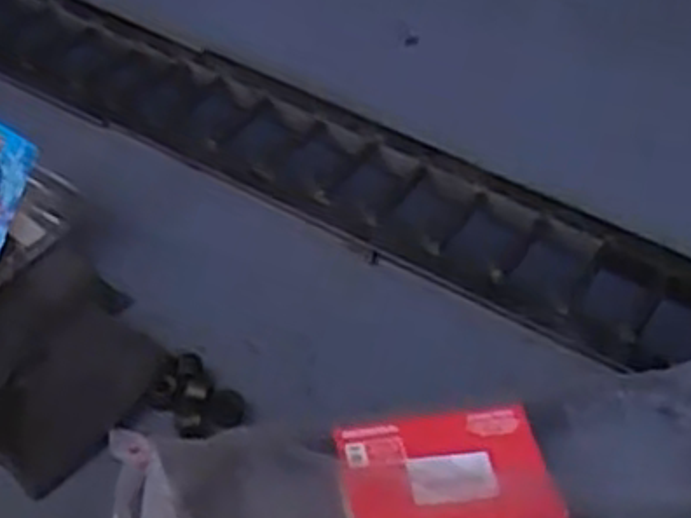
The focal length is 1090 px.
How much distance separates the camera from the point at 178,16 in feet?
3.671

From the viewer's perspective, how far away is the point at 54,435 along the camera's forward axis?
66.8cm

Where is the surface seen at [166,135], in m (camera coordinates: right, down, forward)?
(-0.148, -0.102, 0.898)

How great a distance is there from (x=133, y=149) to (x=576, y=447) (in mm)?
407

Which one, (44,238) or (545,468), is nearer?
(545,468)

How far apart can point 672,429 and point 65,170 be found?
470 millimetres

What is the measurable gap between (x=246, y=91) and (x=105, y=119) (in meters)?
0.127

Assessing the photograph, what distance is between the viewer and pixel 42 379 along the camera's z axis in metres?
0.691

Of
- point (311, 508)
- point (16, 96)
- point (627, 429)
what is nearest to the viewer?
point (311, 508)

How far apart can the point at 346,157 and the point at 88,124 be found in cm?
21.2

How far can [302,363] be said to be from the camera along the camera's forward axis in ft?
2.383

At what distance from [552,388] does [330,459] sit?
16.3 cm

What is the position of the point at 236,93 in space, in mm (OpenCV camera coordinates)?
(-94, -143, 935)

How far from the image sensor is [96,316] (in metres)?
0.720

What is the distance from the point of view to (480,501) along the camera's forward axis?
64.2 centimetres

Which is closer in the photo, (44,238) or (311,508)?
(311,508)

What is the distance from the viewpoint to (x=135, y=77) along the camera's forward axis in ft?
3.192

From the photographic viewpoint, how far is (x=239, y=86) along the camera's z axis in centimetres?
93.4

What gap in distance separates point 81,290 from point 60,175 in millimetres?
112

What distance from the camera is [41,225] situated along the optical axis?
0.779 m

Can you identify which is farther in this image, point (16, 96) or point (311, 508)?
point (16, 96)

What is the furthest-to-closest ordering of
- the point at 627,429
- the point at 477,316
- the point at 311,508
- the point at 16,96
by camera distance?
the point at 16,96 > the point at 477,316 > the point at 627,429 > the point at 311,508

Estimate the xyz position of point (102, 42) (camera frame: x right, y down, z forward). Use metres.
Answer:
(-0.218, -0.194, 0.971)
